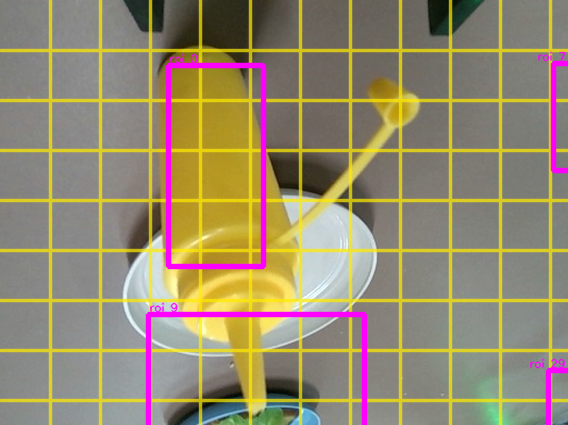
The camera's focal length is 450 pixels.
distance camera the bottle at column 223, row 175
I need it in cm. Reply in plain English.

The camera is separated from the bottle at column 223, row 175 by 16 centimeters.

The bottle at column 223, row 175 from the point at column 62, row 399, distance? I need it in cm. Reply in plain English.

As the crow flies, the bottle at column 223, row 175 to the point at column 62, row 399 is 41 centimeters.

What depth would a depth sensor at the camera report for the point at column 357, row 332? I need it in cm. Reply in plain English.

Measured from the camera, the point at column 357, row 332 is 50 centimeters away.

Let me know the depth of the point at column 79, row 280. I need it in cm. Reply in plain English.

Relative to the camera, the point at column 79, row 280 sits at a depth of 34 centimeters.

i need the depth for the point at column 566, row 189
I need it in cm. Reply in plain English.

The point at column 566, row 189 sits 40 centimeters from the camera.

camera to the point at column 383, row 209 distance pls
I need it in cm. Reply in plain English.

Measured from the camera, the point at column 383, row 209 is 36 centimeters away.

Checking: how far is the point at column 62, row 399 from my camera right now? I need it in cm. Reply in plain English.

The depth of the point at column 62, row 399 is 45 centimeters.

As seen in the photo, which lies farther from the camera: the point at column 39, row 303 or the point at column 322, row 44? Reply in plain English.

Looking at the point at column 39, row 303 and the point at column 322, row 44, the one further back is the point at column 39, row 303.

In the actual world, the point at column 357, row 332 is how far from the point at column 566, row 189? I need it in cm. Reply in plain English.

The distance from the point at column 357, row 332 to the point at column 566, row 189 is 24 centimeters.

